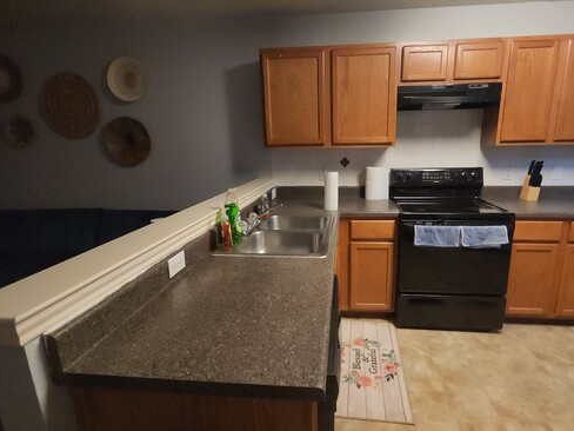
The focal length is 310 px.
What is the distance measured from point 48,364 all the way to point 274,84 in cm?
216

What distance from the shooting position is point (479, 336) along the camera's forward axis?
216 centimetres

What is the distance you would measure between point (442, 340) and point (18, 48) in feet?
14.3

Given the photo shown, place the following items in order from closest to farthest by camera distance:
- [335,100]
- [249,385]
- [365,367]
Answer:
[249,385]
[365,367]
[335,100]

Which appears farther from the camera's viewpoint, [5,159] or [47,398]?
[5,159]

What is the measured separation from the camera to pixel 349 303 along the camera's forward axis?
2.42 m

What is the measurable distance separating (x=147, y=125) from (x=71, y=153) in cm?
83

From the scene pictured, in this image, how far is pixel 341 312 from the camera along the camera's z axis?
250 cm

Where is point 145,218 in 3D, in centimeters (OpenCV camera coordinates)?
(-125, 3, 296)

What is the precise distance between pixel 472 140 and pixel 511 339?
1573 millimetres

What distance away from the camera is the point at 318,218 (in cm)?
210

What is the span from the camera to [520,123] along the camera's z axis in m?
2.17

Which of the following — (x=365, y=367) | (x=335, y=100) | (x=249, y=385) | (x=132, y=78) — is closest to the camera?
(x=249, y=385)

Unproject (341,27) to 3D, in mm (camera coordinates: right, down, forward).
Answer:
(455, -1524, 2521)

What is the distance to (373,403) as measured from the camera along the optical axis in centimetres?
169

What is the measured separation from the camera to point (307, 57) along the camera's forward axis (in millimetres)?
2321

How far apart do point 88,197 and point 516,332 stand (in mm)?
3933

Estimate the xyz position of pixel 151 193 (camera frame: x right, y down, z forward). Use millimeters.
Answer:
(-1295, -212, 3183)

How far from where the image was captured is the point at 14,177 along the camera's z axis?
3.39 m

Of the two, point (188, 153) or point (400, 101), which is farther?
point (188, 153)

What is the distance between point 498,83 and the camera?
6.92ft

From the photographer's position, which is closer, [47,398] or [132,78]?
[47,398]

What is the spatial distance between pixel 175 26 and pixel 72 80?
109 centimetres
